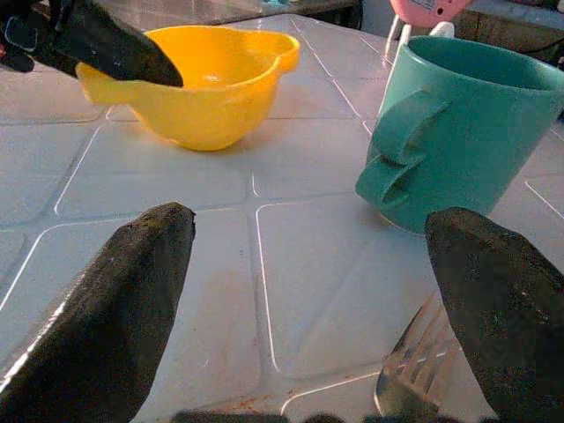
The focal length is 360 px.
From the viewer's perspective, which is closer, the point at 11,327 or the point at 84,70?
the point at 11,327

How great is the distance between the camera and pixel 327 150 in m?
0.27

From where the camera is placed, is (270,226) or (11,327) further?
(270,226)

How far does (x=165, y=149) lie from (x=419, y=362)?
0.19 metres

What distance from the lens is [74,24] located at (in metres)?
0.17

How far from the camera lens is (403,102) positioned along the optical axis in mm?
148

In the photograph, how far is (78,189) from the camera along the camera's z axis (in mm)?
196

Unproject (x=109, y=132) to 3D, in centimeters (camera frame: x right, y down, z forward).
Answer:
(-12.0, -5.0, 24.7)

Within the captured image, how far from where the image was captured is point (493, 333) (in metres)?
0.07

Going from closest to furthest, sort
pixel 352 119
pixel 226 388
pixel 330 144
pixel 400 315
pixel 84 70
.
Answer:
pixel 226 388
pixel 400 315
pixel 84 70
pixel 330 144
pixel 352 119

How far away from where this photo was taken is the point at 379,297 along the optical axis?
16.3 cm

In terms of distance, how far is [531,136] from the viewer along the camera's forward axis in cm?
15.1

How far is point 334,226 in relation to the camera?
0.20 meters

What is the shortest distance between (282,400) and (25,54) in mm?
209

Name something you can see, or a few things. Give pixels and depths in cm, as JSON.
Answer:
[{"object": "metal fork", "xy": [413, 374], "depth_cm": 13.5}]

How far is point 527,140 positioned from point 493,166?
1.6 cm

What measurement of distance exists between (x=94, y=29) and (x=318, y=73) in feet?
0.90

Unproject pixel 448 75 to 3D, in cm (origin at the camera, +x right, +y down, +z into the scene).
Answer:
(6.6, -5.1, 14.1)
